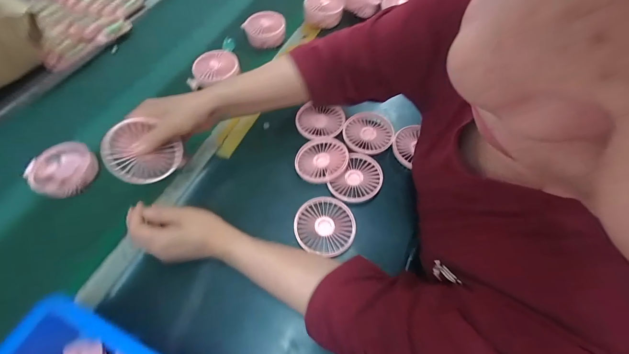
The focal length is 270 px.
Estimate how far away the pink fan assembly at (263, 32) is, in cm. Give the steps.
Opposite edges: (241, 27), (286, 27)
Real size ≈ 10.2 cm
Apparent size = 286 - 241 = 45 px
Depth = focal length × real size / apparent size = 270 × 10.2 / 45 = 61.2 cm
